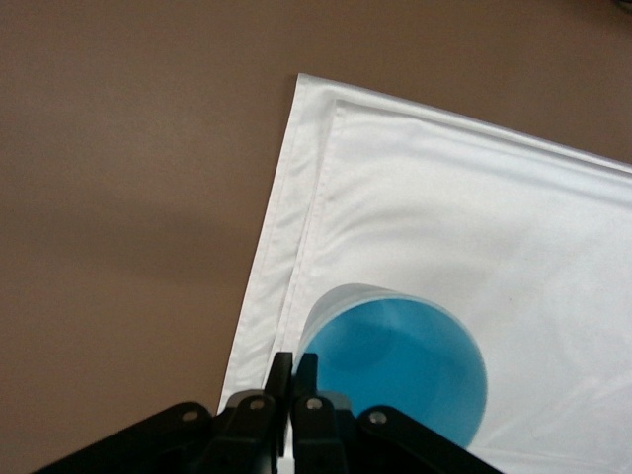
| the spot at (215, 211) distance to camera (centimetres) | 39.0 |
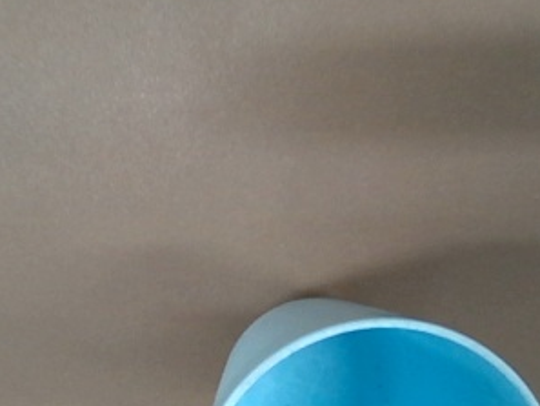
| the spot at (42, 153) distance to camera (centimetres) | 23.2 |
